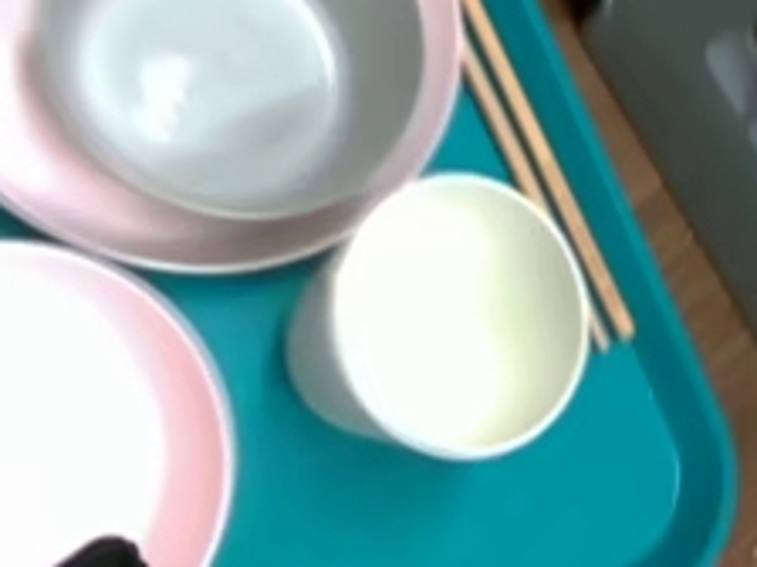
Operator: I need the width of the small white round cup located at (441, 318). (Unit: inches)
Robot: Close to 3.1 in.
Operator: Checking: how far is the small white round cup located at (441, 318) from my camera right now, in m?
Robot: About 0.319 m.
